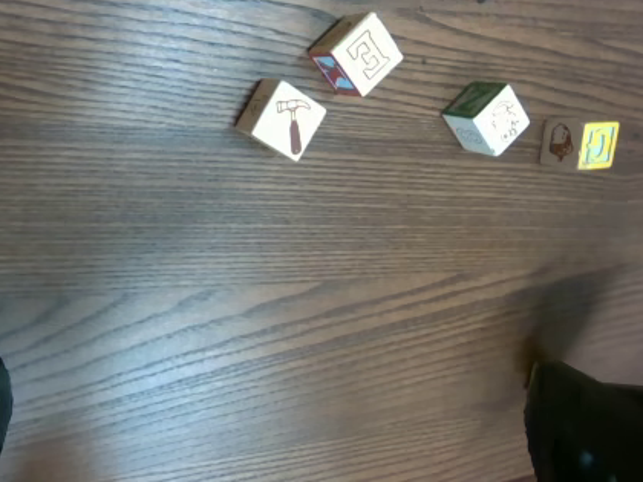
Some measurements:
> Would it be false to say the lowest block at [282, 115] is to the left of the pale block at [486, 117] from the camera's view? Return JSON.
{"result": "no"}
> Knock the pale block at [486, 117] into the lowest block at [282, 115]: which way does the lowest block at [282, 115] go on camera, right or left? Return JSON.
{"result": "left"}
